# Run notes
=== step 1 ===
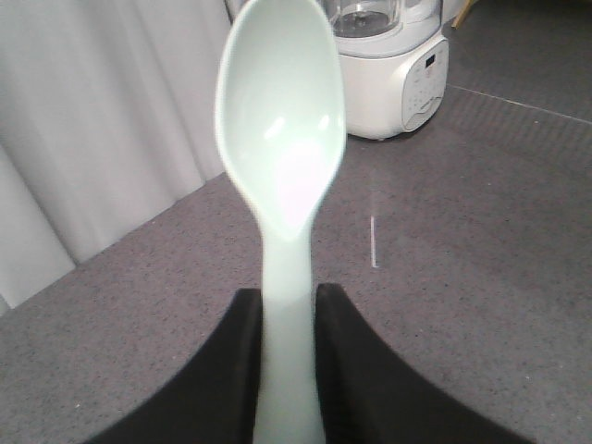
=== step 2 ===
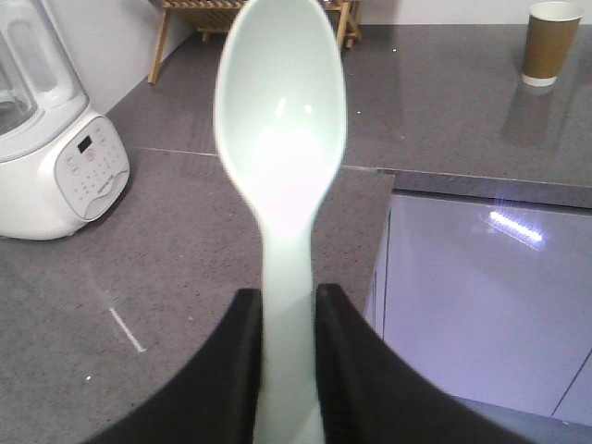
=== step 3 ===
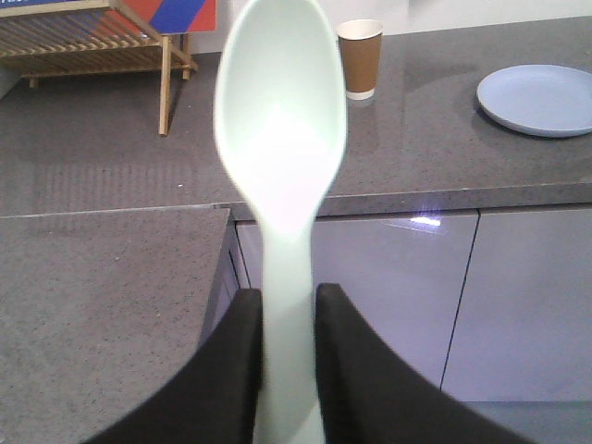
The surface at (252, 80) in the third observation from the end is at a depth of 13.5 centimetres.
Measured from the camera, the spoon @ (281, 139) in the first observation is 14.1 centimetres away.
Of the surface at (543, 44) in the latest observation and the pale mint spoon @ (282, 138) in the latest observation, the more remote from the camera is the surface at (543, 44) in the latest observation.
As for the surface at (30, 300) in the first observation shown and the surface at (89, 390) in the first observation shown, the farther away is the surface at (30, 300) in the first observation shown.
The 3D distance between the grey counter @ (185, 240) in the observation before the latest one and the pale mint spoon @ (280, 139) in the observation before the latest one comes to 54.2 centimetres.
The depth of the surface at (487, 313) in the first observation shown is 52.3 centimetres.
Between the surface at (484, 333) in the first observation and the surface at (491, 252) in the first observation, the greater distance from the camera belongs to the surface at (491, 252) in the first observation.
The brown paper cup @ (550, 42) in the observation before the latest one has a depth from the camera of 79.5 centimetres.
